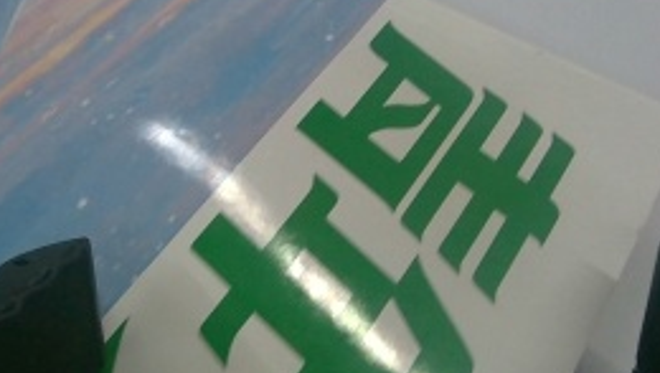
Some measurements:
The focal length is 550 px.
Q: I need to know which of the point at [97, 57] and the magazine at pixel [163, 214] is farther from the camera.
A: The point at [97, 57] is the farther one.
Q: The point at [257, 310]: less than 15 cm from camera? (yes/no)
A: Yes.
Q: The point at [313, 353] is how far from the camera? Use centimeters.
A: 9.6 cm from the camera.
